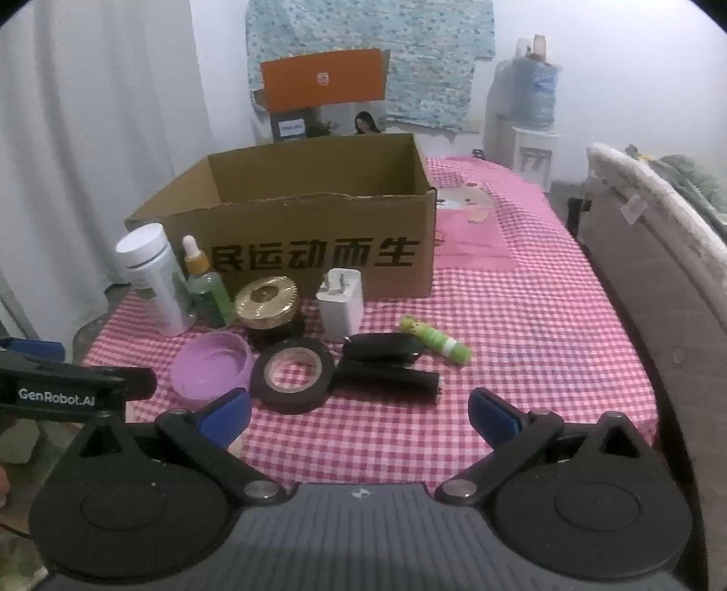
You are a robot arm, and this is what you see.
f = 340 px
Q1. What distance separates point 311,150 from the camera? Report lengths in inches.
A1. Roughly 16.1 inches.

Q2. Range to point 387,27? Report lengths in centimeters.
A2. Roughly 124.3 centimeters.

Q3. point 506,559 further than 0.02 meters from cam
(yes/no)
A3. Yes.

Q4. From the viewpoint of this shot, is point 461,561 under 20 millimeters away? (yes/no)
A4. No.

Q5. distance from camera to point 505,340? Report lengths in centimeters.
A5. Roughly 26.4 centimeters.

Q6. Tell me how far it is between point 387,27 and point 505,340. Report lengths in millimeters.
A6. Roughly 1719 millimeters.

